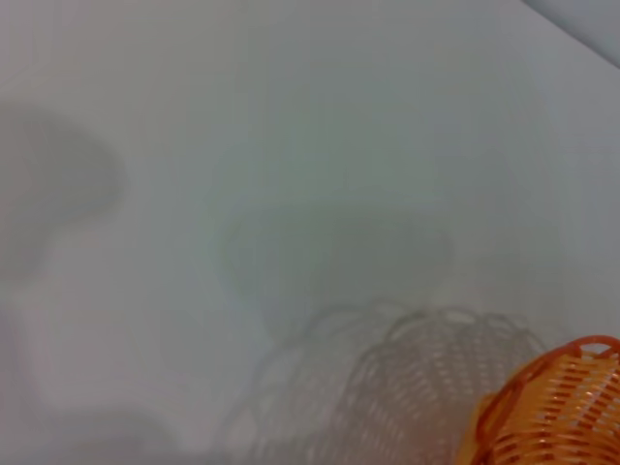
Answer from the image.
distance from camera to the table at [291, 145]: 23 cm
distance from camera to the point at [51, 436]: 16 cm
distance from camera to the point at [290, 263]: 21 cm
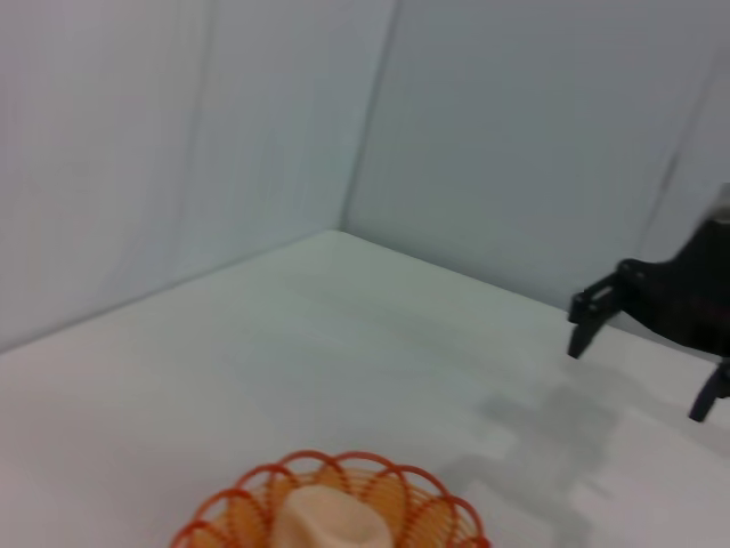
distance from camera to the pastry at [329, 522]: 32 cm
distance from camera to the point at [457, 290]: 84 cm
distance from camera to the point at [703, 39]: 75 cm
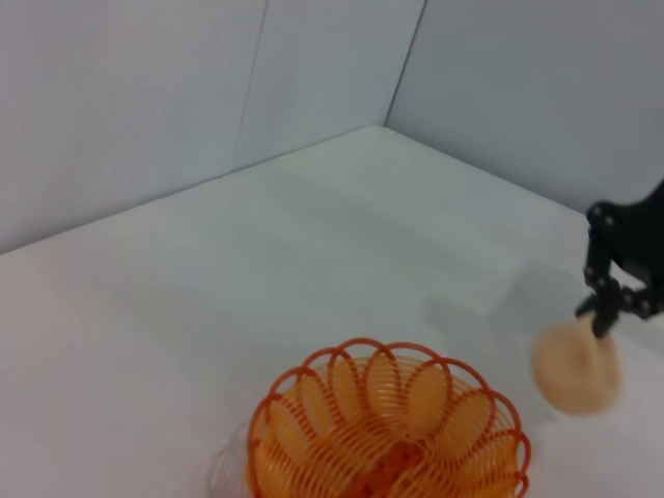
distance from camera to the point at [177, 105]: 52 cm
distance from camera to the point at [348, 130]: 84 cm
distance from camera to the point at [189, 396]: 38 cm
